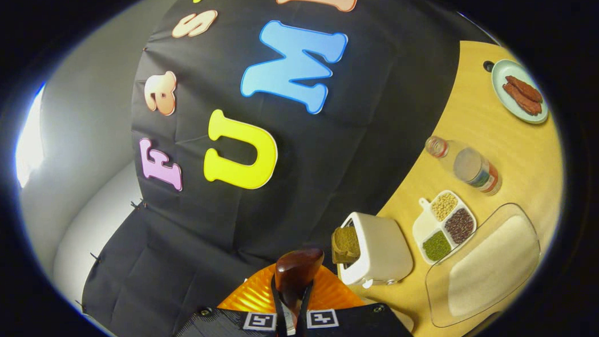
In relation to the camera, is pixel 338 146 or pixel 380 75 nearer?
pixel 380 75

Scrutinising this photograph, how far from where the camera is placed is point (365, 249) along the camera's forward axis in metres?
0.357

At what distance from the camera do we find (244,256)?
2.649 ft

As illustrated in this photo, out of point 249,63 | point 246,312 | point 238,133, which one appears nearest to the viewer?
point 246,312

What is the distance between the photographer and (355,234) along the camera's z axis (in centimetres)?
44.5

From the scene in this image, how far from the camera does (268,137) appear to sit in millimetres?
638

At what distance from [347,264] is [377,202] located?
0.368 metres

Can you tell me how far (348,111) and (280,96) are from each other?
0.741 ft

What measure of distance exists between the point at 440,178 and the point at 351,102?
368 millimetres

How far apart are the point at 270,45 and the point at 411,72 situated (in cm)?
46.6

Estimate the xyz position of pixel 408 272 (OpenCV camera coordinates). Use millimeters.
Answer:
(285, 289, 335)

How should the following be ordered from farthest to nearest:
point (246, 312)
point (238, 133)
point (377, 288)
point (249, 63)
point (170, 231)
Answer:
point (170, 231)
point (238, 133)
point (249, 63)
point (377, 288)
point (246, 312)

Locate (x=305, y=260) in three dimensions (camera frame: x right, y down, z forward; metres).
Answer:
(0.004, 0.055, 0.087)

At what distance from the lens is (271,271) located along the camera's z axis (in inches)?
4.20

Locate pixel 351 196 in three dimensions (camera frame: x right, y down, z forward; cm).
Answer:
(20.5, 12.1, 69.5)

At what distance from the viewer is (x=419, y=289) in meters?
0.281

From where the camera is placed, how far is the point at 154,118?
2.213ft

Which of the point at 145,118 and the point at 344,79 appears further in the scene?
the point at 145,118

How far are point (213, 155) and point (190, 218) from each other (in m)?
0.420

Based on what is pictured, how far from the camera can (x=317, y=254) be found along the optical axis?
0.304 feet

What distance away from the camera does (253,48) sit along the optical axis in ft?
1.604

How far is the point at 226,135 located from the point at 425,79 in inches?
29.66

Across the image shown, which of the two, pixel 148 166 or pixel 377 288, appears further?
pixel 148 166
